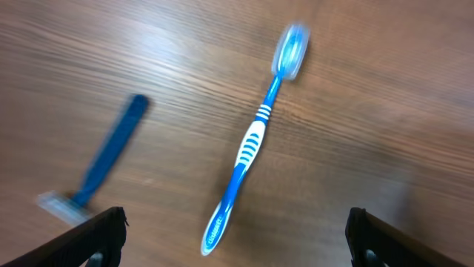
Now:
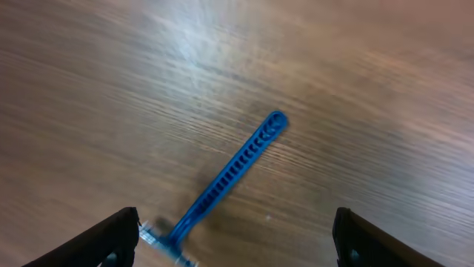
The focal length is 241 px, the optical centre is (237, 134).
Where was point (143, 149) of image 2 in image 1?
[44, 135]
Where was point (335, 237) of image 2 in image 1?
on the gripper
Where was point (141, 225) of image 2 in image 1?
[51, 199]
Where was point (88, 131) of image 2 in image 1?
out of view
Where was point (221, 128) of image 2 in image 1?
[102, 112]
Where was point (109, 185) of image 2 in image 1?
[21, 168]
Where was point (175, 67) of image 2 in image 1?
[60, 68]
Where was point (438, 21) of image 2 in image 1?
[243, 17]
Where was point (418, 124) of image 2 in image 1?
[246, 95]
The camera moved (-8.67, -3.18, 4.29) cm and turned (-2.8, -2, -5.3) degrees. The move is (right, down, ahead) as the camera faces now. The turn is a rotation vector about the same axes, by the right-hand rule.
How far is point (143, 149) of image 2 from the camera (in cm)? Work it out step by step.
Same point in image 1: (44, 135)
Lens distortion: small
Corrected for the turn = (44, 135) rotated by (2.8, 2, 5.3) degrees = (58, 106)
Disparity in x = 58 - 143 = -85 px
Pixels from centre = 58 - 237 = -179 px
Depth = (focal length × move right - pixels from centre × move ahead) / disparity = (241 × (-8.67) - (-179) × 4.29) / (-85) = (-2089.47 - (-767.91)) / (-85) = -1321.56 / (-85) = 15.5 cm
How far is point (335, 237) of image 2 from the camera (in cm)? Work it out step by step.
Same point in image 1: it moves with the camera, so can't triangulate
Depth ≈ 9.5 cm
